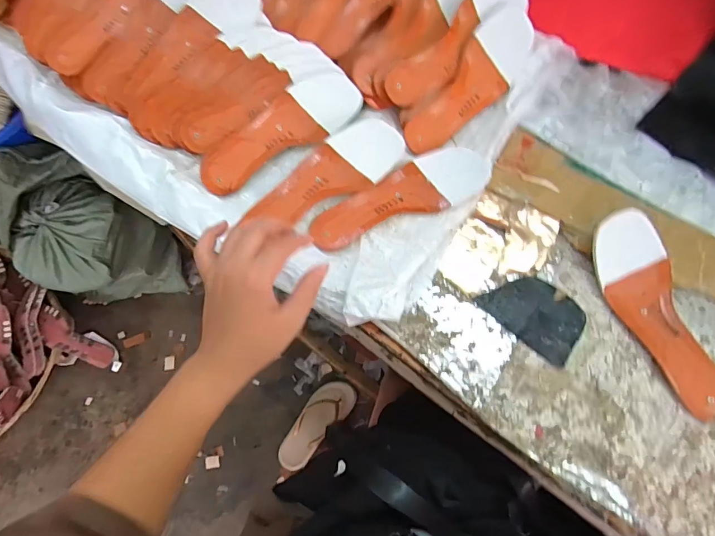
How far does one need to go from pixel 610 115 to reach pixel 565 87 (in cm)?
7.1

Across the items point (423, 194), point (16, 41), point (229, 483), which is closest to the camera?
point (423, 194)

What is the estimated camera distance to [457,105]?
22.06 inches

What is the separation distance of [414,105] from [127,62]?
15.52 inches

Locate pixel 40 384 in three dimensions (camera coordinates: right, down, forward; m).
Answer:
(-0.785, 0.288, 1.025)

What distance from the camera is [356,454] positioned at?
50.5 cm

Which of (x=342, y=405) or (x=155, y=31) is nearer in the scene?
(x=155, y=31)

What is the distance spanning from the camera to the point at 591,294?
486mm

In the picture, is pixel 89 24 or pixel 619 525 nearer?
pixel 619 525

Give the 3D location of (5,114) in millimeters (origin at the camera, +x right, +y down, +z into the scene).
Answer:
(-659, -288, 777)

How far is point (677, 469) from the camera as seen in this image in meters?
0.411

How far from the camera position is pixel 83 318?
3.918 ft

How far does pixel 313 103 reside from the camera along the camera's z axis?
55.7cm

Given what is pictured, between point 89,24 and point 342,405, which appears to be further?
point 342,405

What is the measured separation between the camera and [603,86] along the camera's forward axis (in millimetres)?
586

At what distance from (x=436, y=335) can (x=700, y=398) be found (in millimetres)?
277

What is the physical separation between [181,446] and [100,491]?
0.206ft

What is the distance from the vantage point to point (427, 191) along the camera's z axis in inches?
20.69

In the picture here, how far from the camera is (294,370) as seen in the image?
3.779 ft

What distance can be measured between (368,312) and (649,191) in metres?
0.395

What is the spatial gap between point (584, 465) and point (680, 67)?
534 millimetres

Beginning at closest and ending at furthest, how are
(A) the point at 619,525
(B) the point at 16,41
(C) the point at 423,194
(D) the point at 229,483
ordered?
(A) the point at 619,525
(C) the point at 423,194
(B) the point at 16,41
(D) the point at 229,483

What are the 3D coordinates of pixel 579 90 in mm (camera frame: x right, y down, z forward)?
(309, -248, 583)
